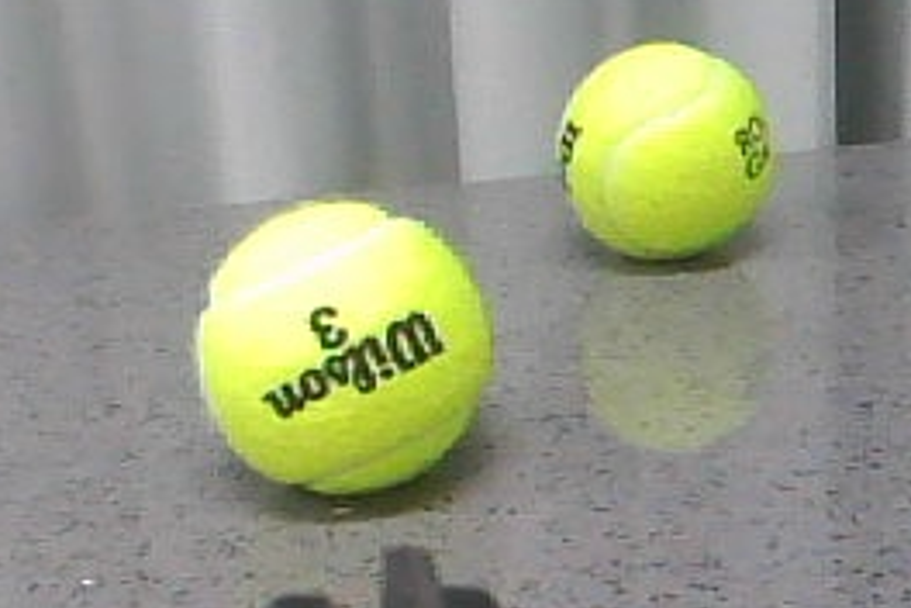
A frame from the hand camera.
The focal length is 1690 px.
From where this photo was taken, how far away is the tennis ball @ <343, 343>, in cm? Its depth is about 36.7 centimetres.
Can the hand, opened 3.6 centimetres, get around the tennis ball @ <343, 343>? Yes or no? no
